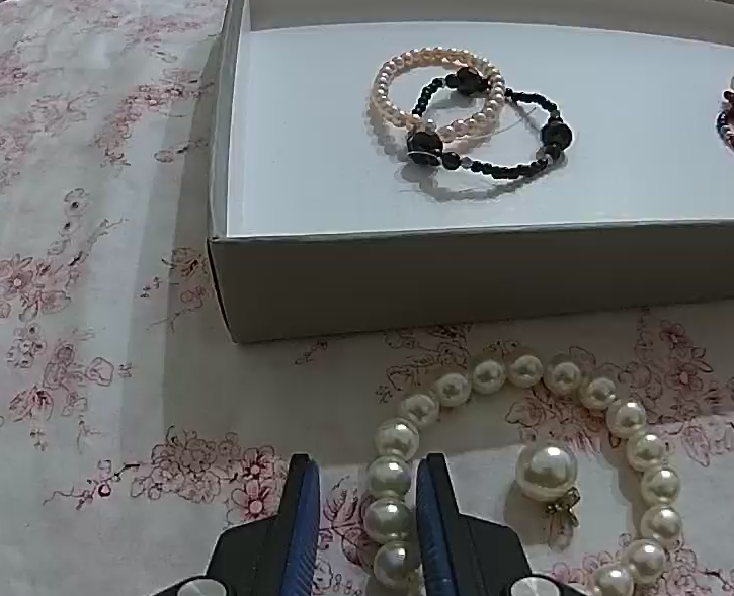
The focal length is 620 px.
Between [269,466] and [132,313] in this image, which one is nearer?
[269,466]

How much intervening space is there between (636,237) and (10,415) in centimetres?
15.8

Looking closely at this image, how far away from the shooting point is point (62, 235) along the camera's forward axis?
179mm

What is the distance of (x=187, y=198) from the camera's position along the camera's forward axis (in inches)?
7.48

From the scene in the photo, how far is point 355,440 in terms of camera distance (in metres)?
0.137

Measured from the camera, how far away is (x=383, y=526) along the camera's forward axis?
120 millimetres

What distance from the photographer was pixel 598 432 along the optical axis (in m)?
0.138

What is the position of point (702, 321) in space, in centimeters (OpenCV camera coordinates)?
(9.6, 0.6, 16.1)

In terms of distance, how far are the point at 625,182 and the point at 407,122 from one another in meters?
0.077

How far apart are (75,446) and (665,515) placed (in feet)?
0.442

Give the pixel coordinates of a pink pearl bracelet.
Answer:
[436,103]

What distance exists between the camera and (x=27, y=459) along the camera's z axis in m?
0.129

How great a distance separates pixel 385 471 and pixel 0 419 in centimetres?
9.6

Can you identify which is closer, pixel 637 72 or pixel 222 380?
pixel 222 380

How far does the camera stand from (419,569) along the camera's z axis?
11.6 centimetres

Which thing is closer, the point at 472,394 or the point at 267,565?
the point at 267,565

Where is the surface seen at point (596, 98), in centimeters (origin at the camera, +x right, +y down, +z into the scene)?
(9.4, -8.3, 23.6)

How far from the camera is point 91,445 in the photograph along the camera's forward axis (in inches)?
5.22
